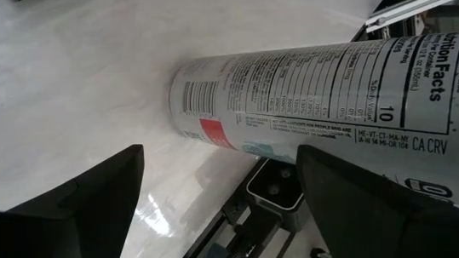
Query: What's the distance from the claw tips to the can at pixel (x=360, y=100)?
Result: Approx. 5.5 cm.
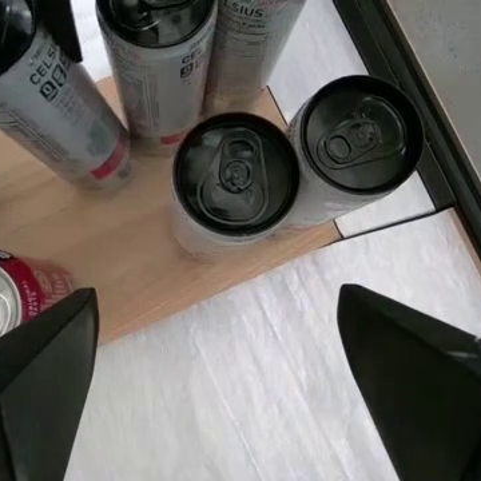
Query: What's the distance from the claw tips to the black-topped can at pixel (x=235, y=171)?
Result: Approx. 8.7 cm.
